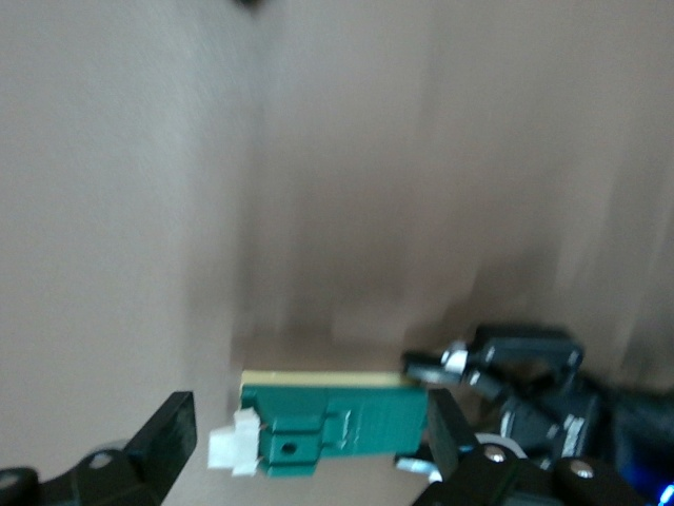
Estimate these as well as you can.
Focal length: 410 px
What's the length of the vector from point (225, 131) to the load switch @ (337, 423) in m?
0.186
Is point (210, 110) nearer to the camera than point (652, 314), or the other way round?
point (210, 110)
Compute the depth of point (311, 210) in camera coordinates. Give it in m.
0.246
Can you tell how far the load switch @ (337, 423) is from the camera in m?
0.252
Range to point (101, 149) in m?
0.218
Say the depth of point (494, 125). Give it in m.
0.254
At what distance from the camera does point (225, 131) appear in m?
0.227
Let me know whether point (383, 235) is farther from the camera than 0.63 m. Answer yes or no.
No
